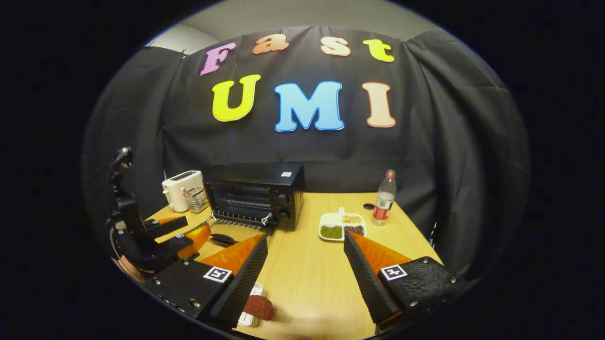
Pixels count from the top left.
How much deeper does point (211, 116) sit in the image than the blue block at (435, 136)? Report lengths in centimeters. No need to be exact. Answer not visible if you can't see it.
not visible
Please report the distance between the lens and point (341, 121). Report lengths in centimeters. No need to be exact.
68
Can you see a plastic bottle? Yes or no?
yes
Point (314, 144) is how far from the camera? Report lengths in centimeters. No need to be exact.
71
